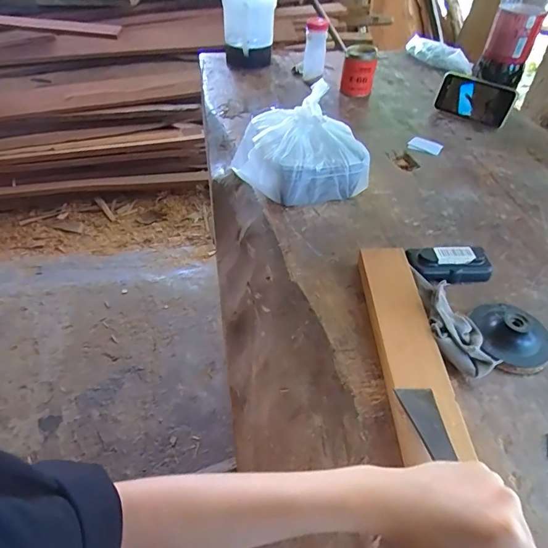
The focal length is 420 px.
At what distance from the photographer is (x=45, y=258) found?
1.626 meters

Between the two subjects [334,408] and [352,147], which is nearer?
[334,408]

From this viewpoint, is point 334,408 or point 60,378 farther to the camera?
point 60,378

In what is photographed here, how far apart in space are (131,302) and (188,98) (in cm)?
89.4

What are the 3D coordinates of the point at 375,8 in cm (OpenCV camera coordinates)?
(50.1, -131.1, 208.6)

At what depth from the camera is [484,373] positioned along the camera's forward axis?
16.75 inches

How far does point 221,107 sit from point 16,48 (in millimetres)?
1528

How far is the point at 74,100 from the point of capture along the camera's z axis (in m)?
1.840

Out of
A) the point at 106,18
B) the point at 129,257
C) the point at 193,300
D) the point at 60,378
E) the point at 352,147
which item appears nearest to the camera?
the point at 352,147

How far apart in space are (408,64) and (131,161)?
1.253m

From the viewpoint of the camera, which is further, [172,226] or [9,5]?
[9,5]

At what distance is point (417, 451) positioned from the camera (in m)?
0.358

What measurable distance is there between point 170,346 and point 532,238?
100.8cm

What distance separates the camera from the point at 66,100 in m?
1.842

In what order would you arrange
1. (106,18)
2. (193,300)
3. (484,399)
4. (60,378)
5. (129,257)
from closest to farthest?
(484,399) < (60,378) < (193,300) < (129,257) < (106,18)

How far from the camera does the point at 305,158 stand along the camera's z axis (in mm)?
568

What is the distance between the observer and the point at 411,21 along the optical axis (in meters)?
2.248

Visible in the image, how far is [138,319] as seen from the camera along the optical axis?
1.357m

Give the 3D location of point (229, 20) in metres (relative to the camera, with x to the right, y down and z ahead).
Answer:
(-0.096, -0.554, 0.925)

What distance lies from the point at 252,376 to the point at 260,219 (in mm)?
229

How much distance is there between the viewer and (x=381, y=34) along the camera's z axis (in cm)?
218.6

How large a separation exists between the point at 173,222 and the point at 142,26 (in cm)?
80.9

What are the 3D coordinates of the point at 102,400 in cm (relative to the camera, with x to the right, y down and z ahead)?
(-47.9, 35.2, 117.9)
